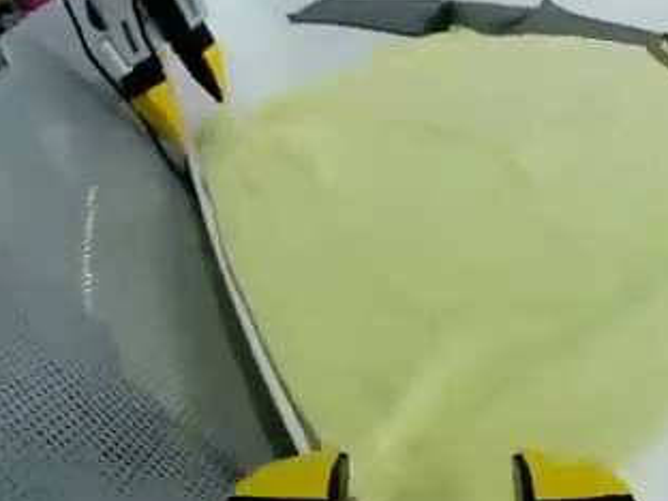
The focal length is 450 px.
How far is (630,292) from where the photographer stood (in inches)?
6.45

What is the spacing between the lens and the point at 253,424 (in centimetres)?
18.6

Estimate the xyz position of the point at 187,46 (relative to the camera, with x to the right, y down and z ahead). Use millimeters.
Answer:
(-122, -157, 318)

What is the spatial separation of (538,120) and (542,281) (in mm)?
137

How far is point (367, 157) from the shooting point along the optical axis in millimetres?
280

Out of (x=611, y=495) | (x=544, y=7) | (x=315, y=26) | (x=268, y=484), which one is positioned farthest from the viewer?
(x=315, y=26)

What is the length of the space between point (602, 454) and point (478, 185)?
157mm

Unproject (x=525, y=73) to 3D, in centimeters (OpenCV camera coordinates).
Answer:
(14.5, -14.2, 31.5)

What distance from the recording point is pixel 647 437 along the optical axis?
4.95 inches

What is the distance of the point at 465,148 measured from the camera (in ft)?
0.862

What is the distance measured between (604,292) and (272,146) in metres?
0.237

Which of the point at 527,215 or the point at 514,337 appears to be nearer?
the point at 514,337

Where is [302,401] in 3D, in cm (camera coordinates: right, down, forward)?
(-1.4, 6.1, 17.7)

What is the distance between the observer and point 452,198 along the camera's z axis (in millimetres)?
236

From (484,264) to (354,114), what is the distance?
6.71 inches

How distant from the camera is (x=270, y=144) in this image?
1.050 feet

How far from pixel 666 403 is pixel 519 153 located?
0.169 meters

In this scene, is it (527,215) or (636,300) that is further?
(527,215)

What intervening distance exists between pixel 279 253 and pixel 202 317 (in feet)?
0.179

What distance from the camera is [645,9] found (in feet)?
1.303

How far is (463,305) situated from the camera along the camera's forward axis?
0.614 ft

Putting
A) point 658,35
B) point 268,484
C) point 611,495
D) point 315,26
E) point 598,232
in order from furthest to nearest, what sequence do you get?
1. point 315,26
2. point 658,35
3. point 598,232
4. point 268,484
5. point 611,495

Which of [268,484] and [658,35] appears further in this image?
[658,35]
